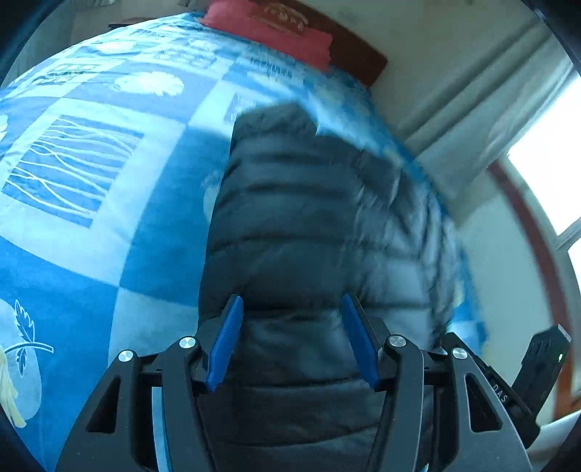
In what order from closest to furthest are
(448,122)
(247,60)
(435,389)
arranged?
(435,389) < (247,60) < (448,122)

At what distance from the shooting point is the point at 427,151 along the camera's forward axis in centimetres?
63.9

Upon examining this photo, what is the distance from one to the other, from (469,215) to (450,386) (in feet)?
2.764

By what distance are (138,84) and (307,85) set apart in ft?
1.921

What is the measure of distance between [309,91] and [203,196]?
0.606m

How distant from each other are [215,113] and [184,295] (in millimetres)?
281

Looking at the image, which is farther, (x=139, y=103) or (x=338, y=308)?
(x=139, y=103)

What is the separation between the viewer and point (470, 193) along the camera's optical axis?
0.622 m

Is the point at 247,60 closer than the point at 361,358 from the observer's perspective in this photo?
No

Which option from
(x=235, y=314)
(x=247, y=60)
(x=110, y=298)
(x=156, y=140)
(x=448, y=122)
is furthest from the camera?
(x=448, y=122)

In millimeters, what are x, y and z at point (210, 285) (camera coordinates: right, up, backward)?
(-52, -27, -134)

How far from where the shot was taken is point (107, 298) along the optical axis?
121 mm

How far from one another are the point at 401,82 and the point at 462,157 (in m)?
0.873

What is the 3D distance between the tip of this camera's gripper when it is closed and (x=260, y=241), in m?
0.043

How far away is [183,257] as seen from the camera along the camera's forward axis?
6.86 inches

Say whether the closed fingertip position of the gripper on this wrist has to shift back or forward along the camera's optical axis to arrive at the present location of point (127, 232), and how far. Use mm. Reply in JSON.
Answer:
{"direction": "forward", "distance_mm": 22}

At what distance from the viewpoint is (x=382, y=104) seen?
3.780 feet

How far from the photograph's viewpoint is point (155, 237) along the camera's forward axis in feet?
0.548

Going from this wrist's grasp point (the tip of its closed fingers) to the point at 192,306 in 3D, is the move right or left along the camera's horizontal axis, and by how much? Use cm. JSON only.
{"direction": "left", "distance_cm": 7.9}

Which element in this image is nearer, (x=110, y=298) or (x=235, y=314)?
(x=235, y=314)

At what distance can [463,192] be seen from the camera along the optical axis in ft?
2.121

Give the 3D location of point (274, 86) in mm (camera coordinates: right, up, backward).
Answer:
(-46, 404, -471)

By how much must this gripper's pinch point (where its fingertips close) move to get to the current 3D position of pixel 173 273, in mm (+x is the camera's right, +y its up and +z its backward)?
(-97, 9, -32)

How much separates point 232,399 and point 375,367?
0.084 metres

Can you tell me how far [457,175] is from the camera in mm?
589

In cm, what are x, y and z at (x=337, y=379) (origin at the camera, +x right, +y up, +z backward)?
(2.7, -8.1, -11.1)

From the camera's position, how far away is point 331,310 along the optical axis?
0.430 ft
